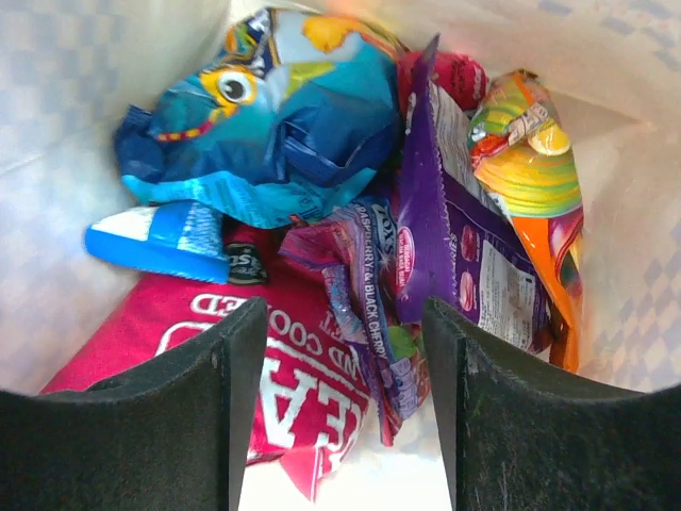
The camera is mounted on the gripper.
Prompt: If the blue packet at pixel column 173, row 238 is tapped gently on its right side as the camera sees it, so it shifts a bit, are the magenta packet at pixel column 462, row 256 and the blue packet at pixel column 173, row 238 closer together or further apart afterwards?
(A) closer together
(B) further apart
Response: B

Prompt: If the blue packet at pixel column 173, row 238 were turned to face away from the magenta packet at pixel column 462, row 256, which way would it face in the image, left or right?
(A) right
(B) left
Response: B

